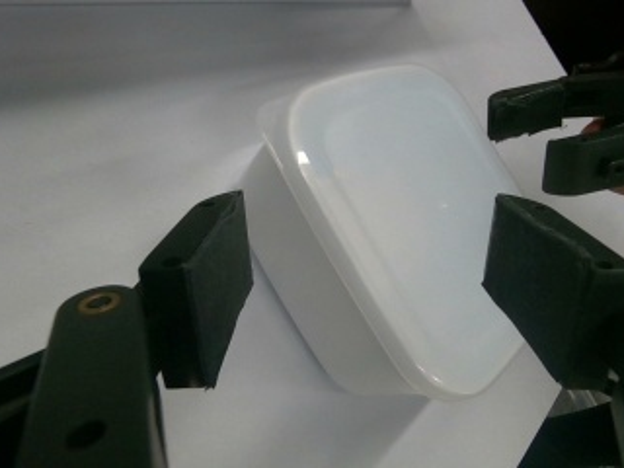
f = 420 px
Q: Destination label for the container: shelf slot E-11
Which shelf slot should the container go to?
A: Shelf slot E-11.
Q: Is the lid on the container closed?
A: Yes, it's closed.
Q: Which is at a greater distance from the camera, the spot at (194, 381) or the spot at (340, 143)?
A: The spot at (340, 143)
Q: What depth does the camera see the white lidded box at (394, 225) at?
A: Around 14.6 cm
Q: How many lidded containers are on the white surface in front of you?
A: There is one lidded container.
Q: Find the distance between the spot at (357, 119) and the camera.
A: Around 15.3 cm
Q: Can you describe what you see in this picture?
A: A white plastic container with a rounded lid sits on a white surface between dark gripper fingers, with another dark gripper partly visible at the right.
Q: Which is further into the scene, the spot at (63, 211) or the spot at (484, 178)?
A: The spot at (484, 178)
